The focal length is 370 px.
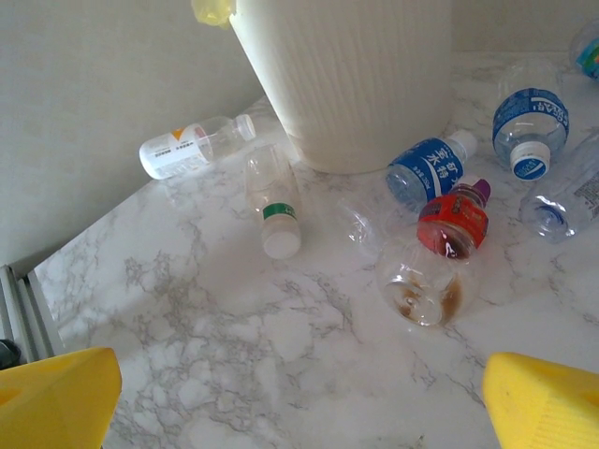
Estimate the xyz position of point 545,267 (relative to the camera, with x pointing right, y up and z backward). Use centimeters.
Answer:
(19.7, -3.2, -29.2)

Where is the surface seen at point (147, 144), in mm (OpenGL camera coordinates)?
(-245, 134, -591)

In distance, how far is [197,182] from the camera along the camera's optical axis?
588 mm

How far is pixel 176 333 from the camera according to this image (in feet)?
1.24

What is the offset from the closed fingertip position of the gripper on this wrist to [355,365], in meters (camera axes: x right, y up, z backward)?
(0.044, -0.073, -0.197)

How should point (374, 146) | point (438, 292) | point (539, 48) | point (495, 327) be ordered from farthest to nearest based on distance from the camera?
point (539, 48), point (374, 146), point (438, 292), point (495, 327)

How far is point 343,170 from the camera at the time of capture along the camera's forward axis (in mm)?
468

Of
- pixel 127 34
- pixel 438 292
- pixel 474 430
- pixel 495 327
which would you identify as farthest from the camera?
pixel 127 34

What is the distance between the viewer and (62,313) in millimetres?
470

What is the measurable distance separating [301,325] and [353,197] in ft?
0.56

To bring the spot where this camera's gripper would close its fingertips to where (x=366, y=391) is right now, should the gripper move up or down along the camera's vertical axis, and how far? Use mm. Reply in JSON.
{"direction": "down", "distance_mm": 86}

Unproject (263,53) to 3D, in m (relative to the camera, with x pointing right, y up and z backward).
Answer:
(-0.038, 0.182, -0.385)

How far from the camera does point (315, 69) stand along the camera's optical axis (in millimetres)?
368

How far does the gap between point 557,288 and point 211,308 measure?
0.31m

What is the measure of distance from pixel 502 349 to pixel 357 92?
27.1 cm

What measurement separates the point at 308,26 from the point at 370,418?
331mm

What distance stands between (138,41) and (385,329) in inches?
24.79

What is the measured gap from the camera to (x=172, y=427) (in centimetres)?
30.7

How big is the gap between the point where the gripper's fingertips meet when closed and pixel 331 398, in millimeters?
209

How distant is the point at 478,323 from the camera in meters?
0.28

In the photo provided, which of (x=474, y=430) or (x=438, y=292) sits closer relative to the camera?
(x=474, y=430)

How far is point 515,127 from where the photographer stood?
34.2 centimetres

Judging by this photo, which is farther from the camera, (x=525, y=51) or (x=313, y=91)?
(x=525, y=51)

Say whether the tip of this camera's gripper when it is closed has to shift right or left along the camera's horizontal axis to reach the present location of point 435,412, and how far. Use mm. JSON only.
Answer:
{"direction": "right", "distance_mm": 92}

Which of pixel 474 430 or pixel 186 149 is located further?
pixel 186 149

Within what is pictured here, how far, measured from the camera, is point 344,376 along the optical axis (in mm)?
287

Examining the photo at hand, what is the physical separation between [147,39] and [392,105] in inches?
19.07
